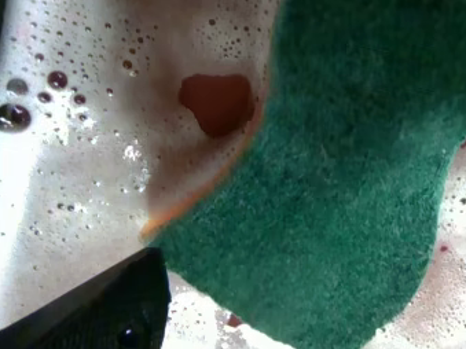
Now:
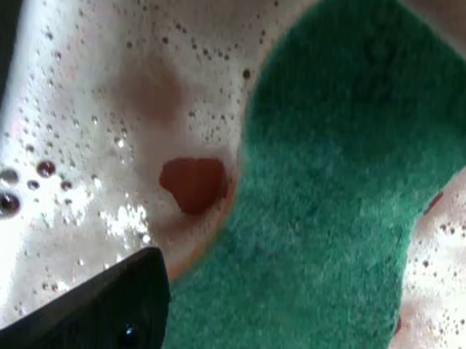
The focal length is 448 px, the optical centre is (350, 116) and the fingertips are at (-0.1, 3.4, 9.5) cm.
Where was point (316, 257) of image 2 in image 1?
[351, 181]
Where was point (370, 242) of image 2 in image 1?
[407, 170]
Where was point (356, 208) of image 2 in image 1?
[396, 129]
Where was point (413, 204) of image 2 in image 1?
[455, 130]
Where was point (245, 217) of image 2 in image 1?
[273, 138]
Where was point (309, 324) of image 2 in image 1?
[341, 254]
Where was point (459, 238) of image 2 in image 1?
out of view
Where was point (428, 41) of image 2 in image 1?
out of view
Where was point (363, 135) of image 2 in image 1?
[408, 46]
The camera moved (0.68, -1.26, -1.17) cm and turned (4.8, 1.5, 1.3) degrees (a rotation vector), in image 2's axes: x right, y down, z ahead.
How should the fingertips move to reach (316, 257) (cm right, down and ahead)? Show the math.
Match in image 1: (351, 181)
Lens distortion: small
With the camera's turn undone = (351, 181) rotated by (-4.8, -1.5, -1.3) degrees = (341, 220)
Parallax in y = 220 − 257 = -37 px
Pixels from centre = 220 − 116 = 104 px
Depth = (focal length × move down − pixels from centre × move ahead) ÷ parallax = (448 × (-1.26) − 104 × (-1.17)) ÷ (-37) = (-564.48 − (-121.68)) ÷ (-37) = -442.8 ÷ (-37) = 12.0 cm
Right of the camera = (x − centre x) × depth ÷ focal length = (316 − 350) × 12.0 ÷ 448 = -0.9 cm
Down from the camera = (y − centre y) × depth ÷ focal length = (257 − 116) × 12.0 ÷ 448 = 3.8 cm
Offset = (right, down, depth) − fingertips = (-0.9, 3.8, 12.0) − (-0.1, 3.4, 9.5) = (-0.8, 0.4, 2.5) cm
Between the fingers? no
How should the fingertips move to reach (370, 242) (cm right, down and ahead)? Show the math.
Match in image 1: (407, 170)
Lens distortion: small
With the camera's turn undone = (407, 170) rotated by (-4.8, -1.5, -1.3) degrees = (397, 207)
Parallax in y = 207 − 242 = -35 px
Pixels from centre = 207 − 116 = 91 px
Depth = (focal length × move down − pixels from centre × move ahead) ÷ parallax = (448 × (-1.26) − 91 × (-1.17)) ÷ (-35) = (-564.48 − (-106.47)) ÷ (-35) = -458.01 ÷ (-35) = 13.1 cm
Right of the camera = (x − centre x) × depth ÷ focal length = (370 − 350) × 13.1 ÷ 448 = 0.6 cm
Down from the camera = (y − centre y) × depth ÷ focal length = (242 − 116) × 13.1 ÷ 448 = 3.7 cm
Offset = (right, down, depth) − fingertips = (0.6, 3.7, 13.1) − (-0.1, 3.4, 9.5) = (0.7, 0.3, 3.6) cm
Between the fingers? no
